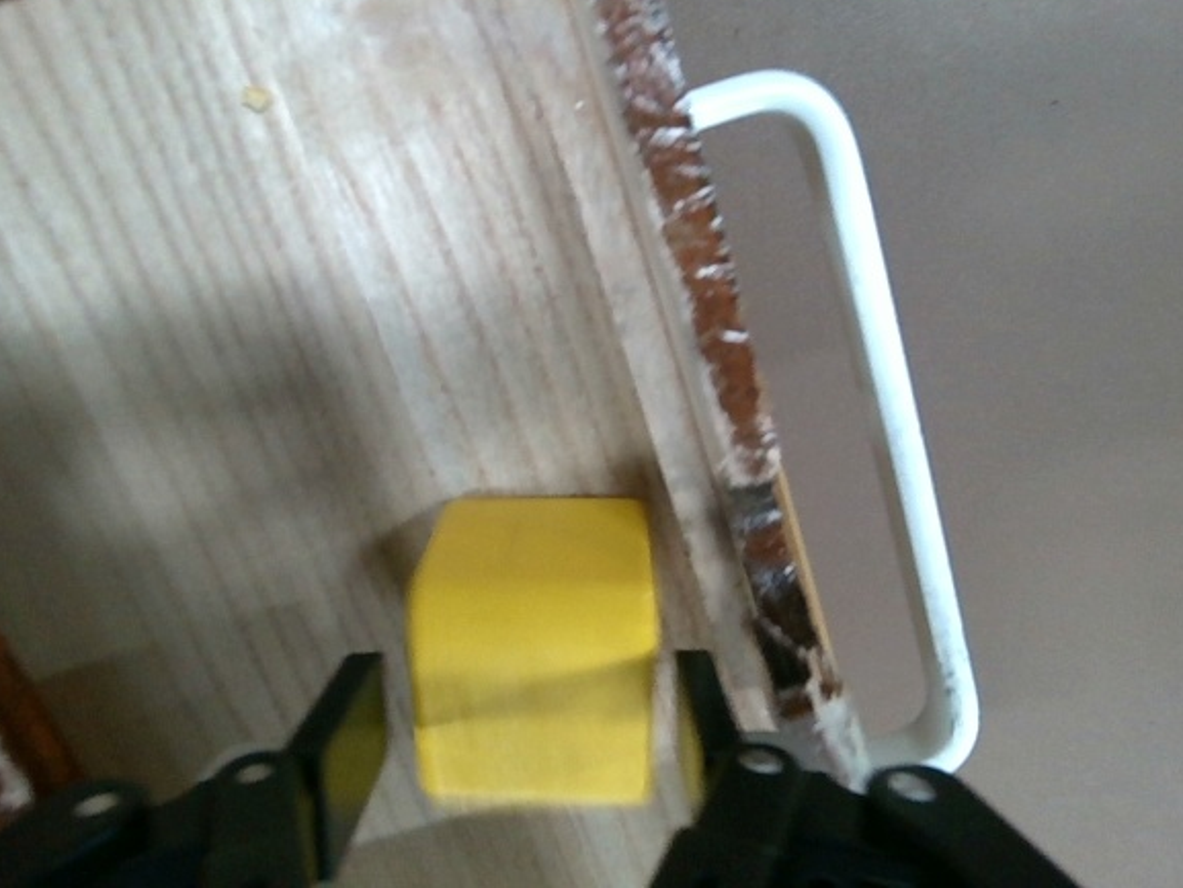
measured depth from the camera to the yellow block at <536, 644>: 15 cm
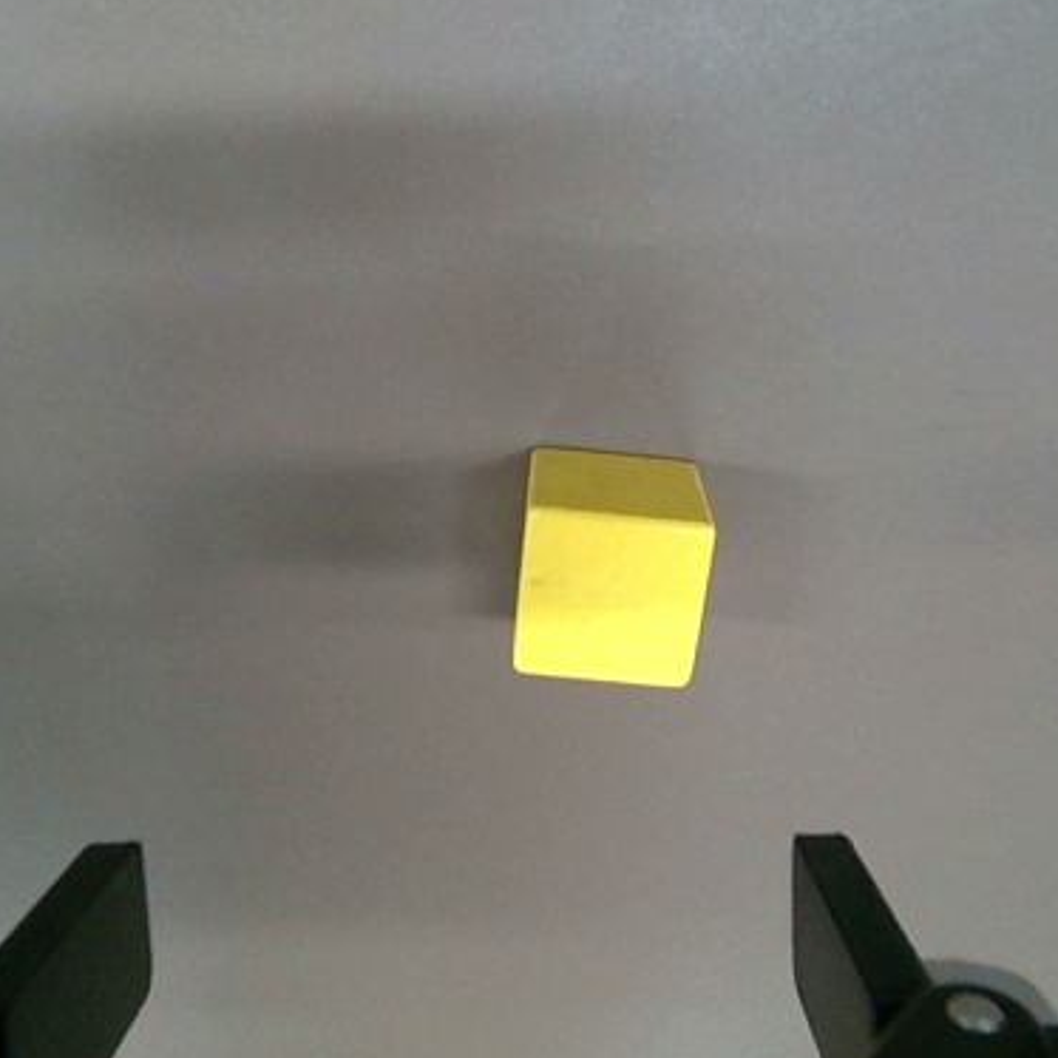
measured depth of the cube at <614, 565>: 28 cm
